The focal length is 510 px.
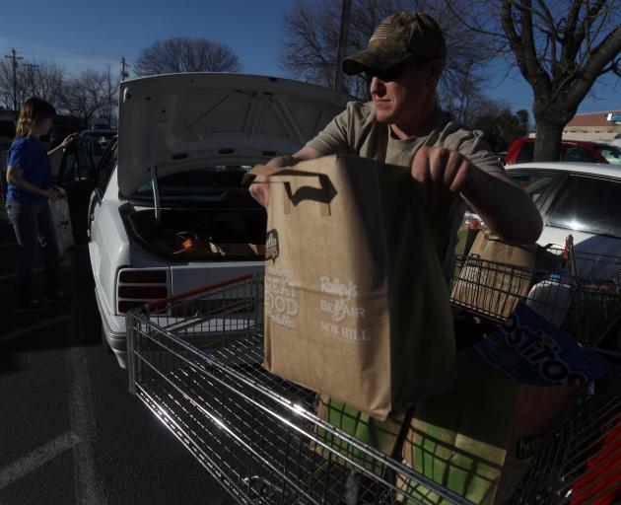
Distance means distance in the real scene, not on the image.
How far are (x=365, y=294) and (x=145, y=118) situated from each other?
3.11 metres

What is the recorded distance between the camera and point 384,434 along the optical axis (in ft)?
4.82

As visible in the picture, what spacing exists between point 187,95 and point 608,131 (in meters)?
48.9

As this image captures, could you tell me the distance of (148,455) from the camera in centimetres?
288

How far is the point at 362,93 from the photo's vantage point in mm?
29844

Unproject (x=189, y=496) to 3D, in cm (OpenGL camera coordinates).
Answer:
(-61, -123, -257)

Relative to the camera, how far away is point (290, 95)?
376 centimetres

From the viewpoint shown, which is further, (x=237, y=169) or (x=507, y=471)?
(x=237, y=169)

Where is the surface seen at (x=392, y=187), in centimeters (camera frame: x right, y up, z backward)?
(18, 14, -110)

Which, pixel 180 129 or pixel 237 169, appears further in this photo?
pixel 237 169

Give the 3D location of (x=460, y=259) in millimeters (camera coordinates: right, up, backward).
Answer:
(784, -39, -2654)

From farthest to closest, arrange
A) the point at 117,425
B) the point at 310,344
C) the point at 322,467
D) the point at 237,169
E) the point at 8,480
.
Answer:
the point at 237,169, the point at 117,425, the point at 8,480, the point at 322,467, the point at 310,344

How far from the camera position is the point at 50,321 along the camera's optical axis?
15.6 feet

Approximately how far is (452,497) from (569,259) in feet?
6.69

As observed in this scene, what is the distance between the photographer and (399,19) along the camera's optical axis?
4.56ft

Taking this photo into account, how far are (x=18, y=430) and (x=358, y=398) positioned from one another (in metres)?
2.75

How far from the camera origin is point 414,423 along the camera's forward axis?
141 cm

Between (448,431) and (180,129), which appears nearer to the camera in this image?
(448,431)

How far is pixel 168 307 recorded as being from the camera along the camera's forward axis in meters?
2.06

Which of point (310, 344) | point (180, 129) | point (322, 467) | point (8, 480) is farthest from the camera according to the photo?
point (180, 129)

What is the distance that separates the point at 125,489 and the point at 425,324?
214 centimetres

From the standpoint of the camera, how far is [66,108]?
6269 cm

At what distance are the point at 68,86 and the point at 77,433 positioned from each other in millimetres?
70227
